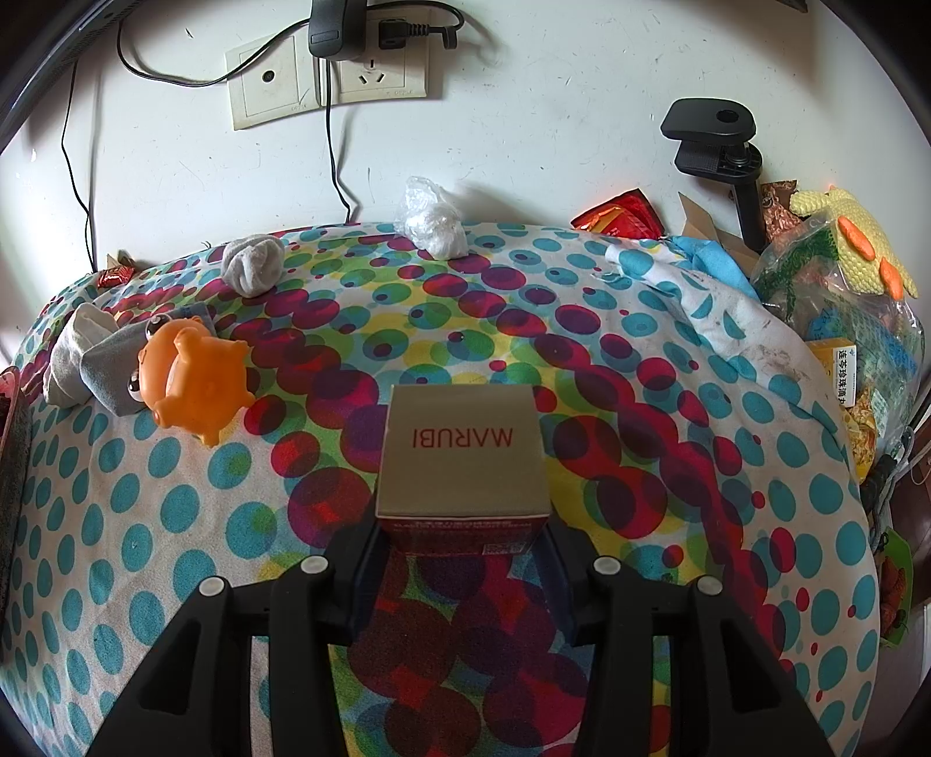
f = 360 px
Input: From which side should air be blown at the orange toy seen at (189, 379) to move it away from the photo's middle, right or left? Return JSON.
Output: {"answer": "right"}
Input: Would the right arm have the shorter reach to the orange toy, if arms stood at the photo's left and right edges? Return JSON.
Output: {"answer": "no"}
